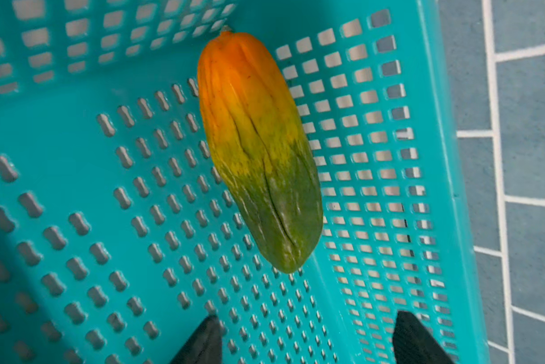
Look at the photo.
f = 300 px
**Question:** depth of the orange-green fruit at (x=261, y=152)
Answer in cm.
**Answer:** about 14.4cm

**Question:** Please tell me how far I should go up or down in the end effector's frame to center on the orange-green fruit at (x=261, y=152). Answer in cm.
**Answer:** up 2.3cm

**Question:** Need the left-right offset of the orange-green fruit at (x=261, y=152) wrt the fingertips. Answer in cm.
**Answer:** left 2.0cm

